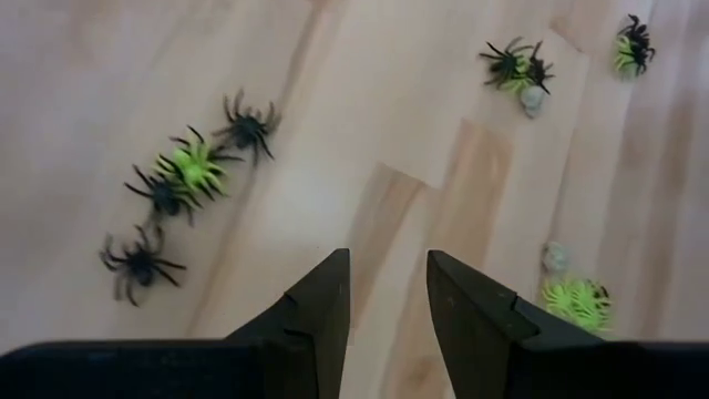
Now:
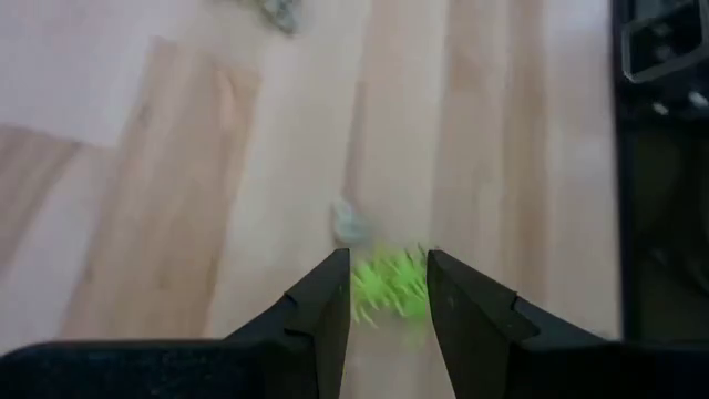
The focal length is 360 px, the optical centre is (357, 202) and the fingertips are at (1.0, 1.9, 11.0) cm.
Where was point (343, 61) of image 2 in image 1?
[560, 141]
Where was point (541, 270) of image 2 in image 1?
[662, 312]
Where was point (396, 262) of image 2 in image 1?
[578, 289]
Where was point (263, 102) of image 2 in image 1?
[513, 166]
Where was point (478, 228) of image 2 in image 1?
[626, 274]
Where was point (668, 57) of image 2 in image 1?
out of view
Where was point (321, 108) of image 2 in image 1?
[544, 174]
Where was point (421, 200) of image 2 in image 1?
[595, 248]
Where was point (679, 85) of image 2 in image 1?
out of view
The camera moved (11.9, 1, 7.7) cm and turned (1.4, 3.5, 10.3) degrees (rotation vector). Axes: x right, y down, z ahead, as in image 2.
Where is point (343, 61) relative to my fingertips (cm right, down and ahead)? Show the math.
Match in image 1: (560, 141)
Lens distortion: small
Without the rotation = (560, 141) rotated by (-1.4, -3.5, -10.3) degrees = (518, 120)
Parallax in x = 518 - 343 = 175 px
Pixels from centre = 518 - 357 = 161 px
Depth = (focal length * move right - pixels from centre * move ahead) / parallax = (360 * 11.9 - 161 * 7.7) / 175 = (4284 - 1239.7) / 175 = 3044.3 / 175 = 17.4 cm
Right of the camera = (x - centre x) * depth / focal length = (343 - 357) * 17.4 / 360 = -0.7 cm
Down from the camera = (y - centre y) * depth / focal length = (61 - 202) * 17.4 / 360 = -6.8 cm
Offset = (right, down, depth) - fingertips = (-0.7, -6.8, 17.4) - (1.0, 1.9, 11.0) = (-1.7, -8.7, 6.4) cm
Between the fingers? no
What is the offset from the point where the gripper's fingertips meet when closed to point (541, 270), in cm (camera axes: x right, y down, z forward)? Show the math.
Match in image 1: (662, 312)
Lens distortion: small
Without the rotation = (662, 312) rotated by (-1.4, -3.5, -10.3) degrees = (642, 264)
Parallax in x = 642 - 541 = 101 px
Pixels from centre = 642 - 357 = 285 px
Depth = (focal length * move right - pixels from centre * move ahead) / parallax = (360 * 11.9 - 285 * 7.7) / 101 = (4284 - 2194.5) / 101 = 2089.5 / 101 = 20.7 cm
Right of the camera = (x - centre x) * depth / focal length = (541 - 357) * 20.7 / 360 = 10.6 cm
Down from the camera = (y - centre y) * depth / focal length = (270 - 202) * 20.7 / 360 = 3.9 cm
Offset = (right, down, depth) - fingertips = (10.6, 3.9, 20.7) - (1.0, 1.9, 11.0) = (9.6, 2.0, 9.7) cm
Between the fingers? no
